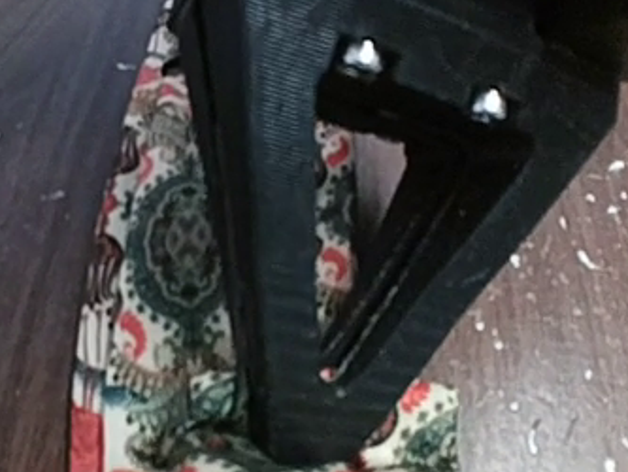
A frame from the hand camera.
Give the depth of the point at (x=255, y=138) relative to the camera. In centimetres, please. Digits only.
8.0
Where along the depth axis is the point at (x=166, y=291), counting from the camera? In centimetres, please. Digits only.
12.4
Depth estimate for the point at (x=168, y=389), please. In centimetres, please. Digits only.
11.2
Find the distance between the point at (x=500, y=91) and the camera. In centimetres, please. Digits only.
9.0
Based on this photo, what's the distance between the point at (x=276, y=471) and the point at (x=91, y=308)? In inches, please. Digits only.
2.3
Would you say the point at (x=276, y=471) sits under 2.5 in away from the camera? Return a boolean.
False
